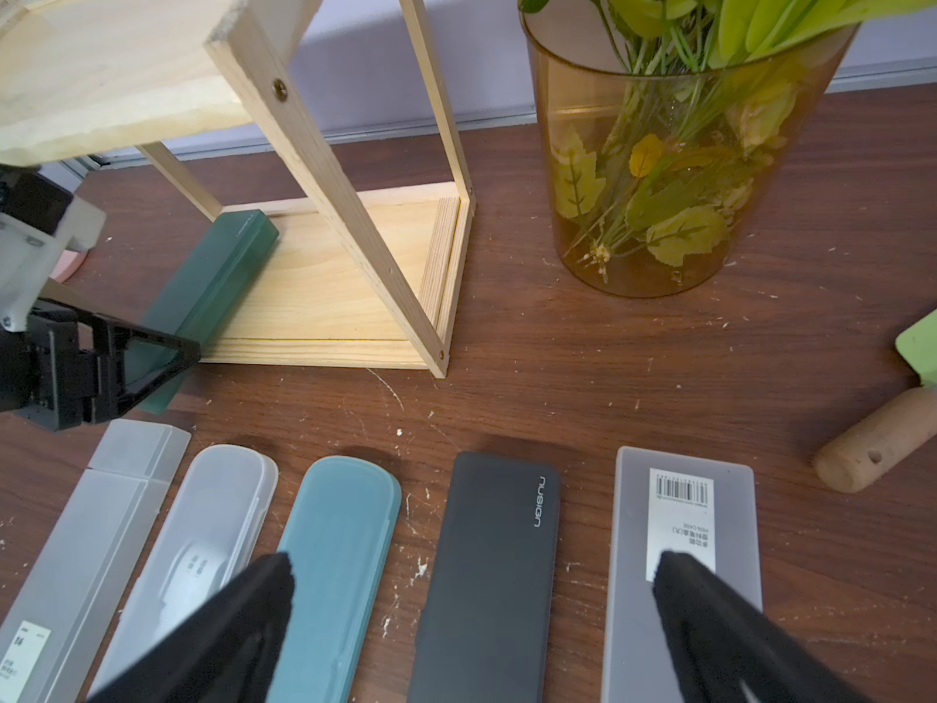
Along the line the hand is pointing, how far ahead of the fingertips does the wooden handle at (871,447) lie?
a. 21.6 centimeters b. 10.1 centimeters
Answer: b
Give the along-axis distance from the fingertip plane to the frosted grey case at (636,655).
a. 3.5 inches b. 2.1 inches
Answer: b
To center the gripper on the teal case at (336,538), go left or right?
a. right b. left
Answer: b
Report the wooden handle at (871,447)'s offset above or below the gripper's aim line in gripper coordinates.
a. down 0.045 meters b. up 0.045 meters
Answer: a
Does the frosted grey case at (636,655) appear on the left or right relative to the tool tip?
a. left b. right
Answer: b
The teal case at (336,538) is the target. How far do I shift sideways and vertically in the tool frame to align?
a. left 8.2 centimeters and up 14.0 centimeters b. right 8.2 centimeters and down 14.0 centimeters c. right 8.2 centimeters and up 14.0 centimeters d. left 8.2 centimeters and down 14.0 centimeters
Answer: d
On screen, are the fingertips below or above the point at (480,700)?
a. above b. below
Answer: a
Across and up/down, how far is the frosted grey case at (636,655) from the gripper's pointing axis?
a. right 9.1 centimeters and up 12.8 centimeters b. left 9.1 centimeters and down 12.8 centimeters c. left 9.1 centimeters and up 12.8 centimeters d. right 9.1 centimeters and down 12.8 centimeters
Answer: d
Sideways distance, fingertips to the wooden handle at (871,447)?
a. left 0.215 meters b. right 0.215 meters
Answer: b
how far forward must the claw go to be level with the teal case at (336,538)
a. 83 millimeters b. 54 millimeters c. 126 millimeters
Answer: c
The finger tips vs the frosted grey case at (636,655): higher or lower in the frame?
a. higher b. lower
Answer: a
